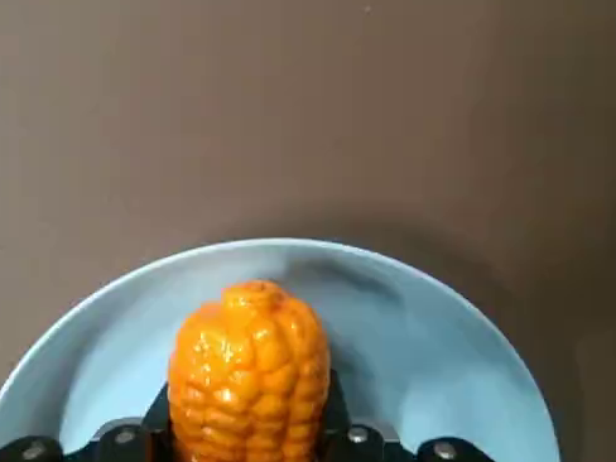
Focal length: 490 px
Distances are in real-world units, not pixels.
- the spot at pixel (75, 80) → the spot at pixel (396, 352) length: 13.5 cm
- the spot at pixel (41, 242) z-depth: 15.1 cm
- Euclidean the spot at pixel (528, 44)–the spot at pixel (41, 242): 16.8 cm
